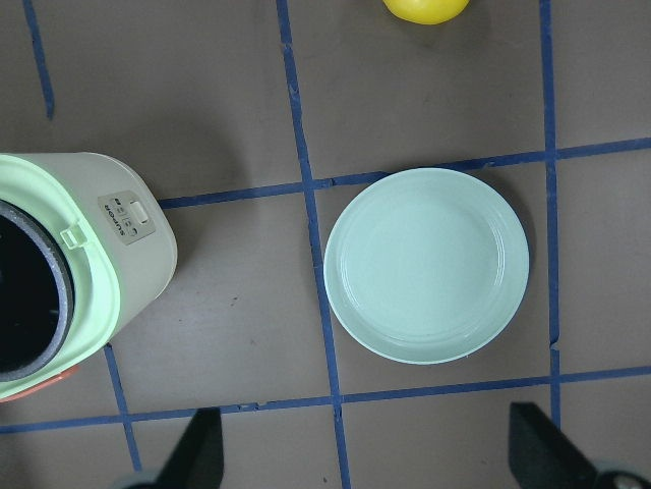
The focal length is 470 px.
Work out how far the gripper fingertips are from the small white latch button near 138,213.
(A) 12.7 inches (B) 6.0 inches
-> A
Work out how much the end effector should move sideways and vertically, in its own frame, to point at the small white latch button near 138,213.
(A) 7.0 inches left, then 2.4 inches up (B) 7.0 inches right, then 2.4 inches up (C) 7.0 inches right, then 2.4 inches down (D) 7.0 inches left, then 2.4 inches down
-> A
